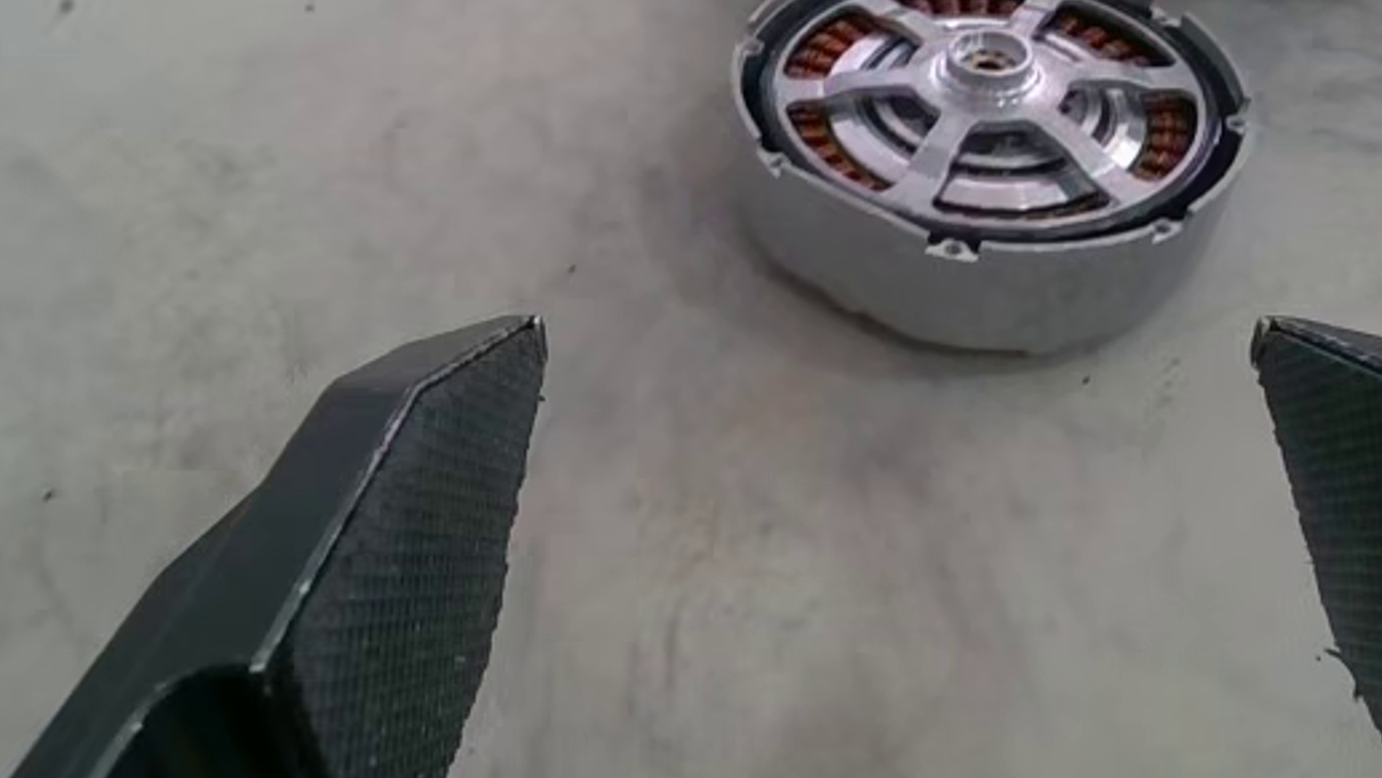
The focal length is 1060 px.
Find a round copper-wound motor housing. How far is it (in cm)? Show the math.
Location: (1001, 148)
Endpoints: (747, 132), (1237, 166)
Size in the image = √((1237 - 747)² + (166 - 132)²) = 491 px
Physical size ≈ 8.7 cm
Distance from the camera = focal length × physical size / size in the image = 1060 × 8.7 / 491 = 18.8 cm
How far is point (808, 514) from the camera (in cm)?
15.5
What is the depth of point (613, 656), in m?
0.138
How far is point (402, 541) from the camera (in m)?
0.071
